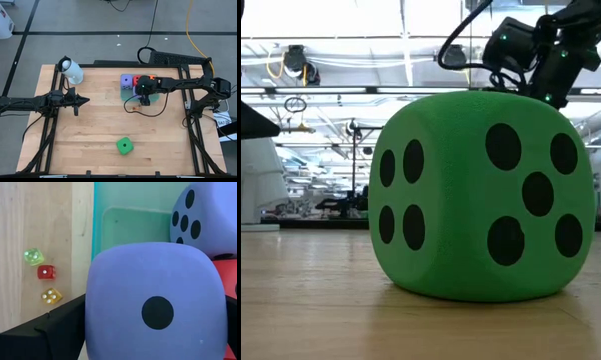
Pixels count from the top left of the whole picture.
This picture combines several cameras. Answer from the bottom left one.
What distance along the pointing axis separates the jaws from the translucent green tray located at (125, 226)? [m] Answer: 0.106 m
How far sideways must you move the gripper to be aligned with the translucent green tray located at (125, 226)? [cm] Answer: 2.5 cm to the left
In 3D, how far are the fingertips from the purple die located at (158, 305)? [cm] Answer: 3.0 cm
